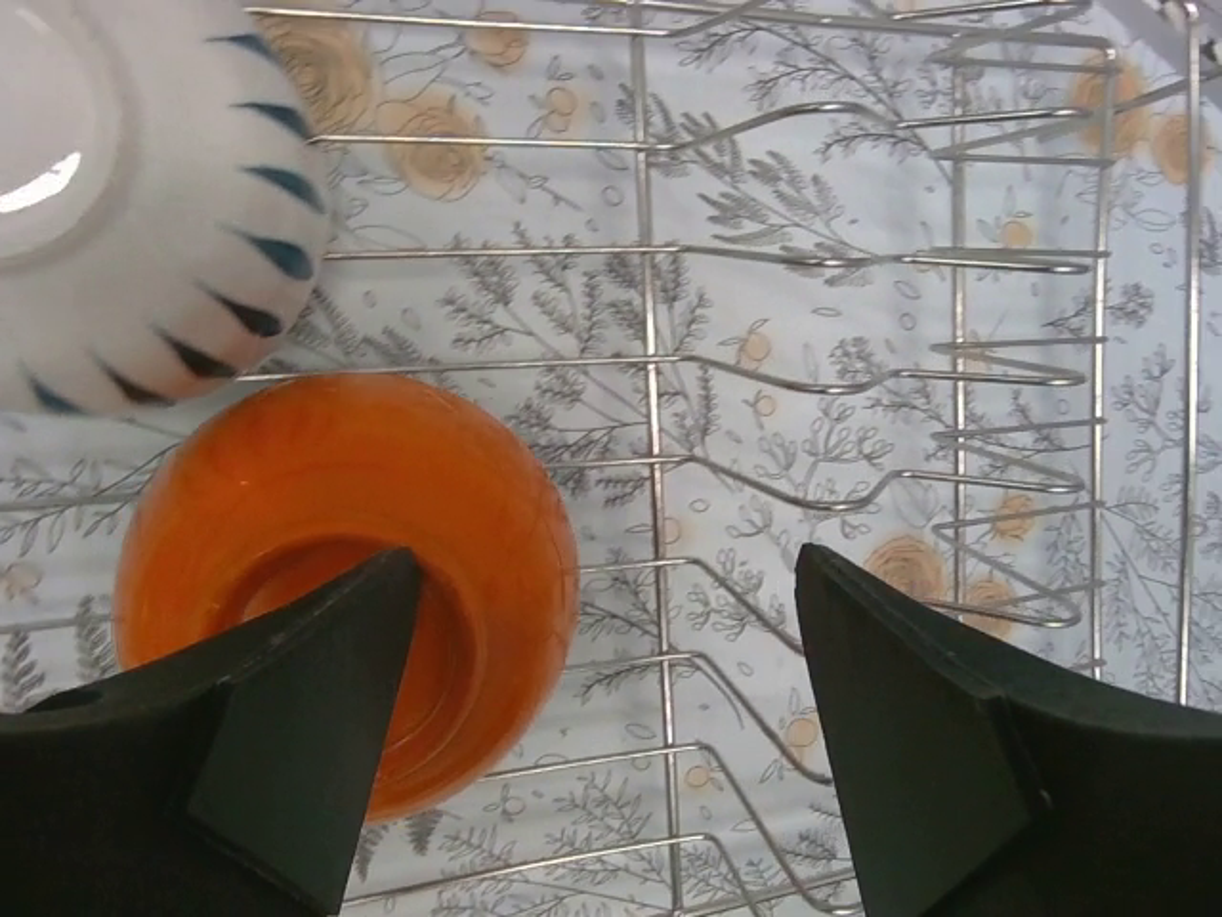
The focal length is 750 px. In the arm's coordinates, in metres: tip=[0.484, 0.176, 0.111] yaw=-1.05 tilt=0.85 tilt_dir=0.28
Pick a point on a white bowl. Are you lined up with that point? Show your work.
White bowl: at (167, 228)
Where the gripper would land if lowered vertically: (572, 540)
Offset right in the image ≈ -0.082 m
Offset up in the image ≈ 0.066 m
Image right, in the arm's axes = (cos(yaw), sin(yaw)) = (cos(-1.05), sin(-1.05)) = (0.498, -0.867)
Image up, in the arm's axes = (-sin(yaw), cos(yaw)) = (0.867, 0.498)
Move = offset right · image right + offset up · image up = -0.082 · (0.498, -0.867) + 0.066 · (0.867, 0.498) = (0.016, 0.104) m
Goal = tip + move = (0.484, 0.176) + (0.016, 0.104) = (0.500, 0.280) m
Length of the move = √(0.016² + 0.104²) = 0.105 m
Lined up (within 0.02 m)? 0.105 ≥ 0.02, so no
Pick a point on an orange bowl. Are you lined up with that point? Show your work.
Orange bowl: at (325, 472)
Where the gripper would land if lowered vertically: (572, 540)
Offset right in the image ≈ -0.053 m
Offset up in the image ≈ 0.018 m
Image right, in the arm's axes = (cos(yaw), sin(yaw)) = (cos(-1.05), sin(-1.05)) = (0.498, -0.867)
Image up, in the arm's axes = (-sin(yaw), cos(yaw)) = (0.867, 0.498)
Move = offset right · image right + offset up · image up = -0.053 · (0.498, -0.867) + 0.018 · (0.867, 0.498) = (-0.011, 0.055) m
Goal = tip + move = (0.484, 0.176) + (-0.011, 0.055) = (0.473, 0.231) m
Length of the move = √((-0.011)² + 0.055²) = 0.056 m
Lined up (within 0.02 m)? 0.056 ≥ 0.02, so no
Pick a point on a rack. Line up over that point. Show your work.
Rack: at (978, 459)
Where the gripper would land if lowered vertically: (572, 540)
Offset right in the image ≈ 0.172 m
Offset up in the image ≈ 0.014 m
Image right, in the arm's axes = (cos(yaw), sin(yaw)) = (cos(-1.05), sin(-1.05)) = (0.498, -0.867)
Image up, in the arm's axes = (-sin(yaw), cos(yaw)) = (0.867, 0.498)
Move = offset right · image right + offset up · image up = 0.172 · (0.498, -0.867) + 0.014 · (0.867, 0.498) = (0.098, -0.142) m
Goal = tip + move = (0.484, 0.176) + (0.098, -0.142) = (0.582, 0.034) m
Length of the move = √(0.098² + (-0.142)²) = 0.173 m
Lined up before moving (within 0.02 m)? 0.173 ≥ 0.02, so no
